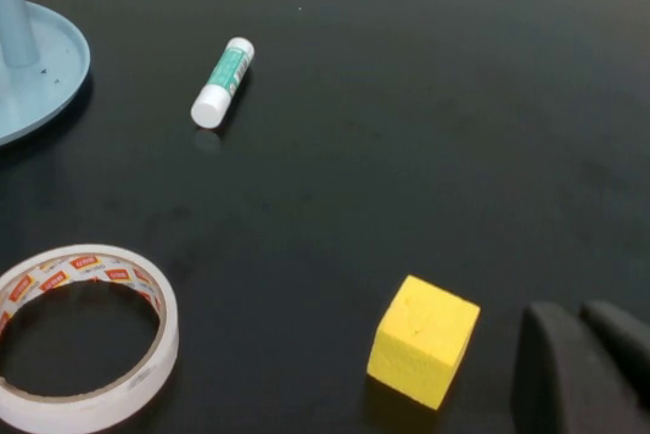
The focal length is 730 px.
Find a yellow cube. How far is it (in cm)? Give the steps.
Position in the image: (422, 340)
Edges: (396, 392), (444, 291)
Apparent size = √((444 − 396)² + (392 − 291)²) = 112 px
True size ≈ 5.1 cm
Depth = focal length × true size ÷ apparent size = 730 × 5.1 ÷ 112 = 33.2 cm
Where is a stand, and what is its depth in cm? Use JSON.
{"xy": [57, 76], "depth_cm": 50.5}
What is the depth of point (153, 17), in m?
0.581
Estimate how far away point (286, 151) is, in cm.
46.3
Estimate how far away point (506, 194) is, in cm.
44.3
